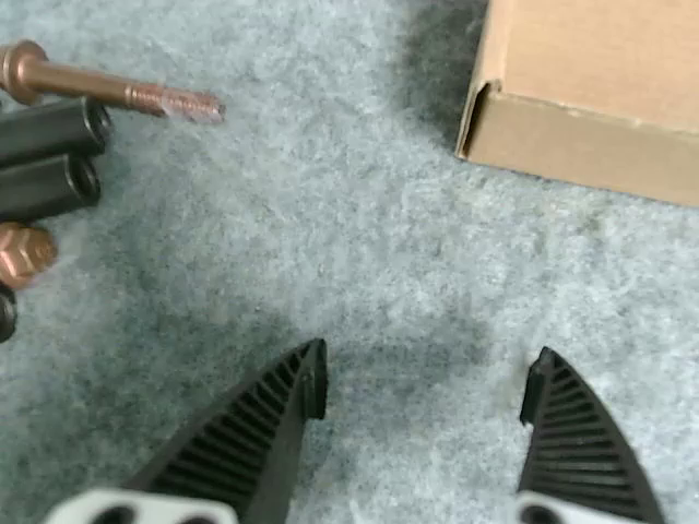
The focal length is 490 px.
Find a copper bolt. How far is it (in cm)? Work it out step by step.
Location: (27, 248)
Edge pixels: (28, 228), (28, 283)
Size in pixels = 283 - 228 = 55 px
Physical size ≈ 1.5 cm
Distance from the camera = focal length · physical size / size in pixels = 490 · 1.5 / 55 = 13.4 cm
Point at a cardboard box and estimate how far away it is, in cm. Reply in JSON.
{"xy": [583, 92], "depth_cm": 15.2}
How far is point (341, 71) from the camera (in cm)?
15.8
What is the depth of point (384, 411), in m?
0.134
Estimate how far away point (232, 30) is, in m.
0.164
